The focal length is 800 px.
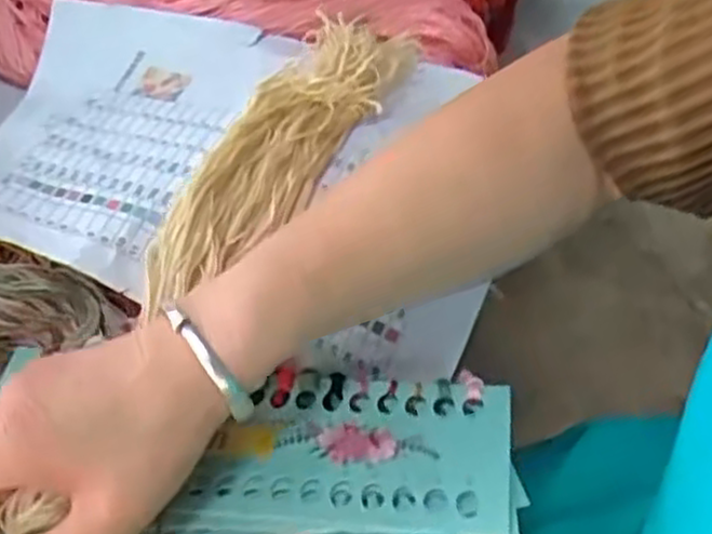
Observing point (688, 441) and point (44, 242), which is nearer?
point (688, 441)

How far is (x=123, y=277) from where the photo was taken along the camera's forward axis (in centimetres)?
39.5

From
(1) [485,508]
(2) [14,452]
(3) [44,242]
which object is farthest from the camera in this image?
(3) [44,242]

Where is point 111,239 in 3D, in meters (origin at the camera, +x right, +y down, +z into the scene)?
(-0.126, -0.014, 0.401)

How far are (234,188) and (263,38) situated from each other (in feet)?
0.513

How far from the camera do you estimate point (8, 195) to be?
41.5 centimetres

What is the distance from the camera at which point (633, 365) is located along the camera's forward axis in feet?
4.118

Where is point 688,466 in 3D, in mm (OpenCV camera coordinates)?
(118, 71, 306)

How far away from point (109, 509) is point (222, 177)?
18.6cm

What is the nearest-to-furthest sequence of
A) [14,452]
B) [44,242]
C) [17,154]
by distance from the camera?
1. [14,452]
2. [44,242]
3. [17,154]

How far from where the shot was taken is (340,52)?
0.480m

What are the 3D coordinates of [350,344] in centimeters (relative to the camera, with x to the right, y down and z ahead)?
(-0.4, 4.0, 41.7)

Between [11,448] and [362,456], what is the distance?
14.7cm

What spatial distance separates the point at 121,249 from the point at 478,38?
0.311 metres

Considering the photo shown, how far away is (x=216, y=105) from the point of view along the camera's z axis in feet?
1.601

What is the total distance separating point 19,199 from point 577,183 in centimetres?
28.2

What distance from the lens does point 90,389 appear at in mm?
312

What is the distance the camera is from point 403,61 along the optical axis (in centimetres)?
49.5

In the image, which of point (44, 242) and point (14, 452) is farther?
point (44, 242)

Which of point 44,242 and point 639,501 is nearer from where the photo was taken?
point 44,242

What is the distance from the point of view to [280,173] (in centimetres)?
43.4

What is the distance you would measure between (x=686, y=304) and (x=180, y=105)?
1.036 metres

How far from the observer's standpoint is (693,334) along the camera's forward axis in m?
1.286
